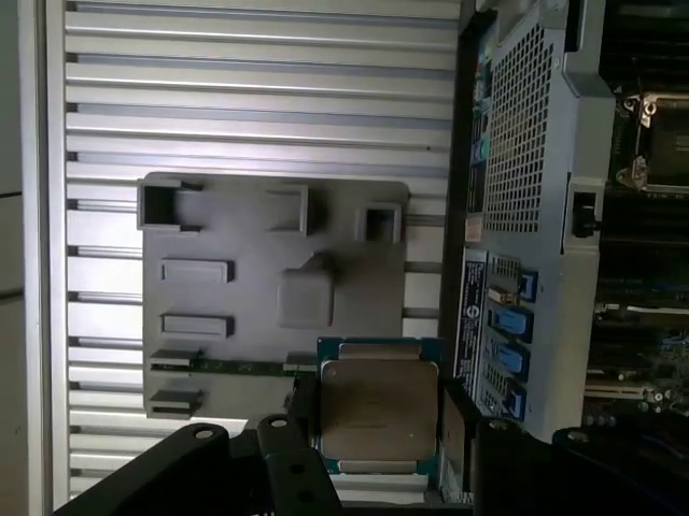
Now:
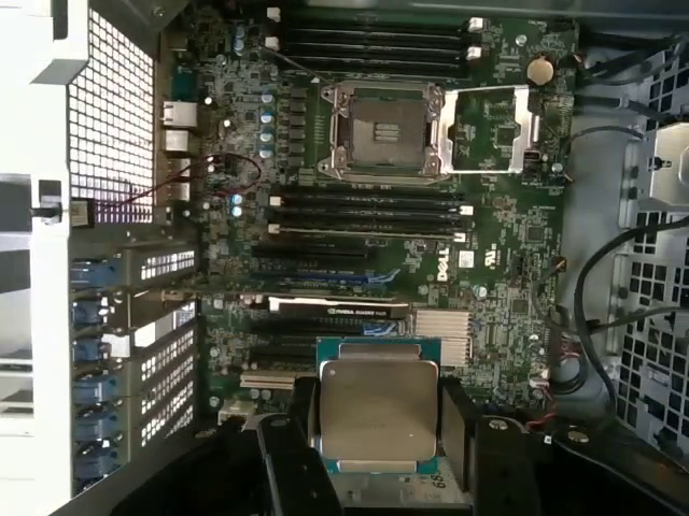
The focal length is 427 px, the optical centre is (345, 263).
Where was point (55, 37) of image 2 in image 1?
[565, 50]
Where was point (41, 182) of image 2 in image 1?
[576, 194]
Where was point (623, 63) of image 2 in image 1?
out of view
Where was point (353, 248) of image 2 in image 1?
[644, 257]
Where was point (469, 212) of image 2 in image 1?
out of view
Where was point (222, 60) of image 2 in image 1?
hidden
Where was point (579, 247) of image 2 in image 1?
out of view
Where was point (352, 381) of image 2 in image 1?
moved
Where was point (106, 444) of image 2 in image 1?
hidden
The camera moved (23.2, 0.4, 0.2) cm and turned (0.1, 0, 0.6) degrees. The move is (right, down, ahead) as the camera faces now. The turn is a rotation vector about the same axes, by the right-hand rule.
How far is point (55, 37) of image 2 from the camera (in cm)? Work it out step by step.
In image 1: (565, 50)
Lens distortion: small
Without the rotation = (565, 50) rotated by (-0.1, 0, -0.6) degrees = (563, 49)
Parallax in x = 563 - 55 = 508 px
Pixels from centre = 563 - 345 = 218 px
Depth = (focal length * move right - pixels from centre * move ahead) / parallax = (427 * 23.2 - 218 * 0.2) / 508 = (9906.4 - 43.6) / 508 = 9862.8 / 508 = 19.4 cm
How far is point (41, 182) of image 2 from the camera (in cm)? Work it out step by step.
In image 1: (576, 194)
Lens distortion: small
Without the rotation = (576, 194) rotated by (-0.1, 0, -0.6) degrees = (575, 192)
Parallax in x = 575 - 41 = 534 px
Pixels from centre = 575 - 345 = 230 px
Depth = (focal length * move right - pixels from centre * move ahead) / parallax = (427 * 23.2 - 230 * 0.2) / 534 = (9906.4 - 46) / 534 = 9860.4 / 534 = 18.5 cm
